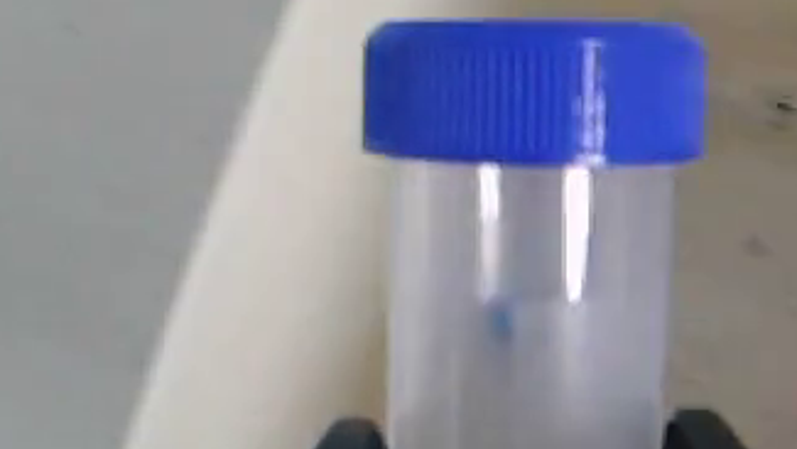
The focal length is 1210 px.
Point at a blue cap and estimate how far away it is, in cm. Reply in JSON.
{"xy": [530, 94], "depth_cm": 9.6}
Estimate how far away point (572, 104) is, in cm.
9.6
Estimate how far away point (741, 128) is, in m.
0.416
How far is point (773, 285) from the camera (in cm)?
39.0
